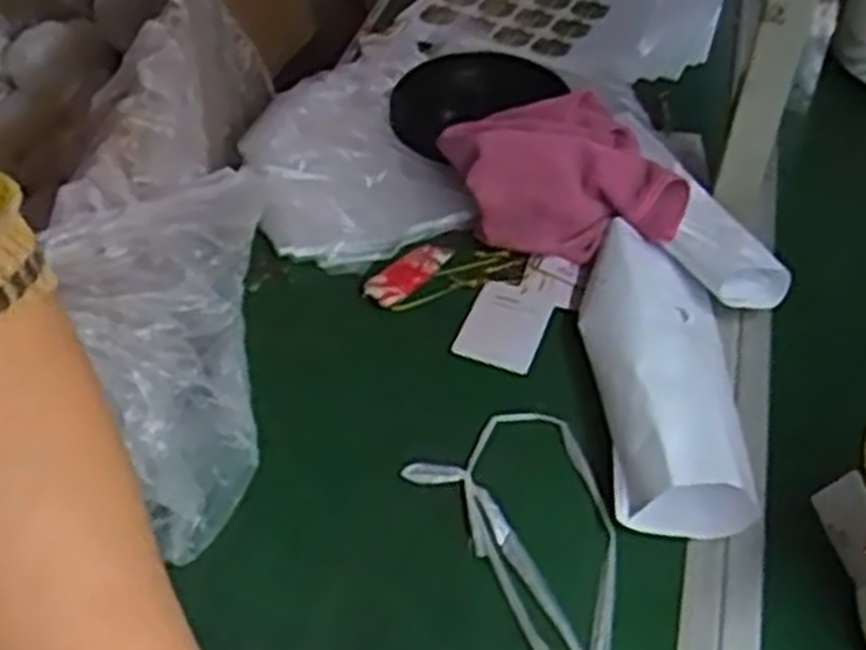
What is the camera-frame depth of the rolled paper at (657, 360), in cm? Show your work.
Opposite edges: (621, 219), (685, 538)
Real size parallel to the image plane ≈ 19.4 cm
Apparent size = √((685 - 621)² + (538 - 219)²) = 325 px
Focal length ≈ 1030 px
Depth = focal length · real size / apparent size = 1030 · 19.4 / 325 = 61.5 cm
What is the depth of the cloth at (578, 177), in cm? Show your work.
Opposite edges: (480, 238), (686, 182)
Real size parallel to the image plane ≈ 14.8 cm
Apparent size = √((686 - 480)² + (238 - 182)²) = 213 px
Depth = focal length · real size / apparent size = 1030 · 14.8 / 213 = 71.6 cm
